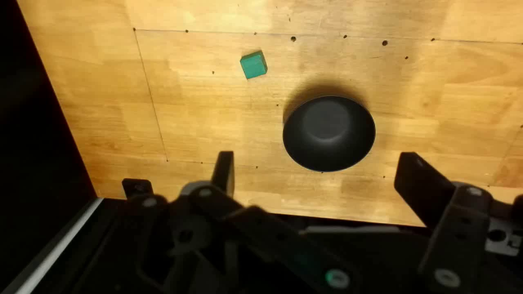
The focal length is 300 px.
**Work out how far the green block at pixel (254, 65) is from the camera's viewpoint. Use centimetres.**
Its depth is about 44.8 cm.

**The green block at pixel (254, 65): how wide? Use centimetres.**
roughly 3.7 cm

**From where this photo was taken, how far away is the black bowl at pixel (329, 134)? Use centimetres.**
Around 51.8 cm.

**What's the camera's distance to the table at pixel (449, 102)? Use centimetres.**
46.7 cm or so.

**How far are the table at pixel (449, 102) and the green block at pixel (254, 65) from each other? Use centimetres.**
roughly 30.8 cm

